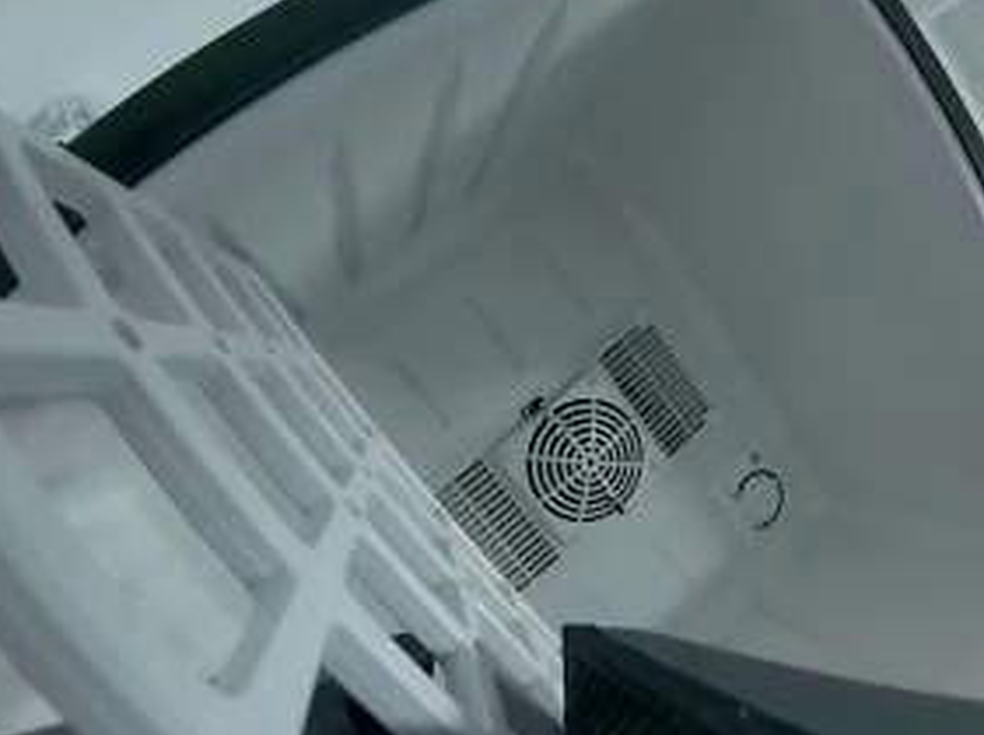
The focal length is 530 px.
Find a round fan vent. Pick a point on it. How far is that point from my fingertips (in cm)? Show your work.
Where the fingertips would meet: pixel (527, 603), depth: about 11.0 cm
Round fan vent: pixel (583, 460), depth: about 33.9 cm
Ahead = object depth - fingertip depth = 33.9 - 11.0 = 22.9 cm
Right of the fingertips: about 5.2 cm
Down from the fingertips: about 1.2 cm
Straight-line distance = sqrt(ahead^2 + right^2 + down^2) = sqrt(22.9^2 + 5.2^2 + 1.2^2) = 23.5 cm
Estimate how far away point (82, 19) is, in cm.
41.5
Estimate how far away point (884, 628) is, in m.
0.255
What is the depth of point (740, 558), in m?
0.363
